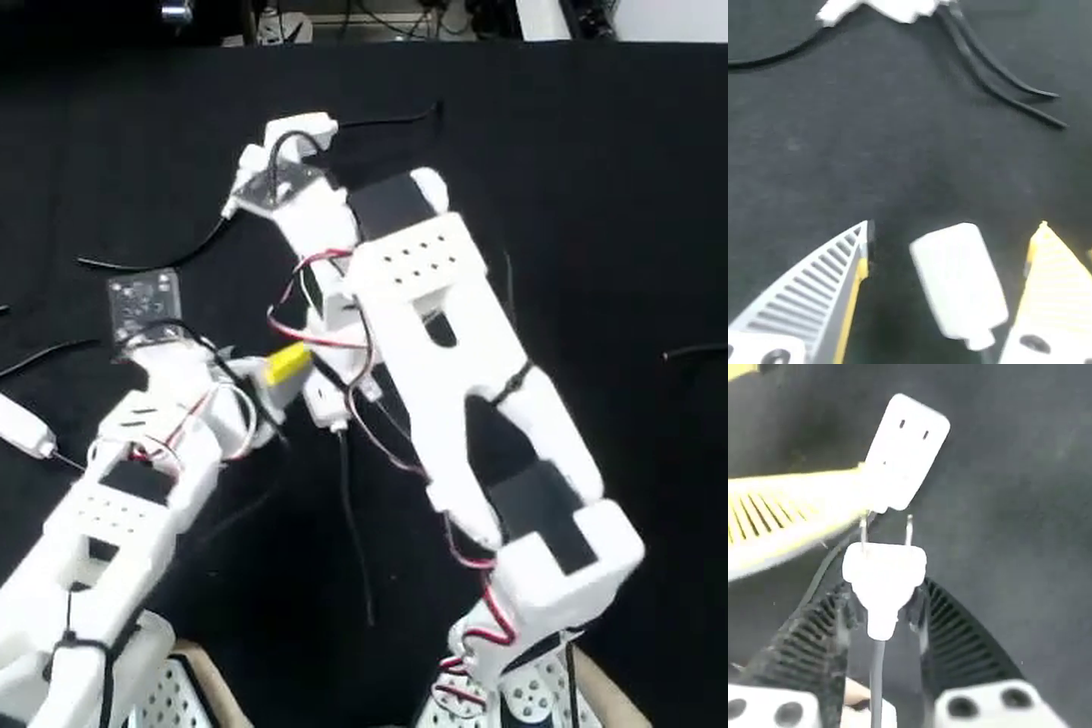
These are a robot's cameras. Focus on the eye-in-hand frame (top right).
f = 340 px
Now determine: the surface at (826,257) or the surface at (924,92), which is farther from the camera?
Options: the surface at (826,257) | the surface at (924,92)
the surface at (924,92)
How far from the camera would you say the black table located at (806,152) is?
Options: 0.184m | 0.025m | 0.095m | 0.048m
0.184m
Next: the surface at (772,233) or the surface at (791,319), which is closer to the camera?
Options: the surface at (772,233) | the surface at (791,319)
the surface at (791,319)
What's the extra depth of the surface at (1086,215) beyond the surface at (924,291)?
Options: 0.545m | 0.276m | 0.071m | 0.140m
0.071m
What distance is there between the surface at (1086,215) and the surface at (924,291)?
Options: 0.141m | 0.048m | 0.098m | 0.068m
0.141m
